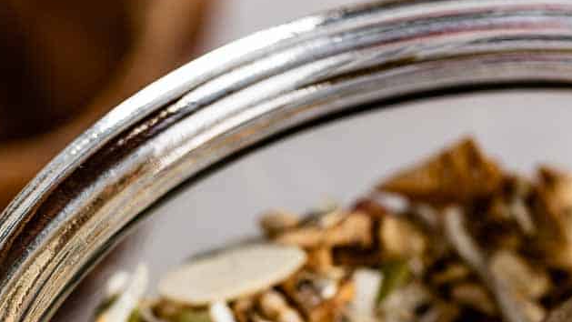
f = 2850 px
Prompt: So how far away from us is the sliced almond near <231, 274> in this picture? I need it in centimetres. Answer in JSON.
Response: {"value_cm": 35.0}

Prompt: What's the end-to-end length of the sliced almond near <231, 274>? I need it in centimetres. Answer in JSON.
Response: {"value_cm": 1.8}

